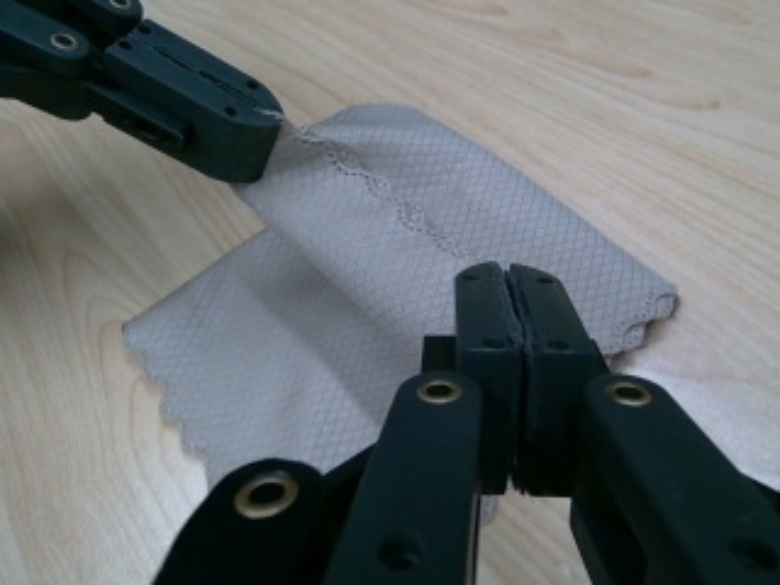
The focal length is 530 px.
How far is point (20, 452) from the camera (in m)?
0.16
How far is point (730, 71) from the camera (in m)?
0.22
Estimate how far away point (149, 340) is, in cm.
17.4
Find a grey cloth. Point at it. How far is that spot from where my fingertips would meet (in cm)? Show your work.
Where the fingertips would meet: pixel (501, 323), depth ≈ 11.2 cm
Grey cloth: pixel (279, 347), depth ≈ 17.1 cm
Forward = object depth − fingertip depth = 17.1 − 11.2 = 5.9 cm
Right of the fingertips ≈ -6.7 cm
Down from the fingertips ≈ 1.1 cm
Total distance = √(forward² + right² + down²) = √(5.9² + (-6.7)² + 1.1²) = 9.0 cm
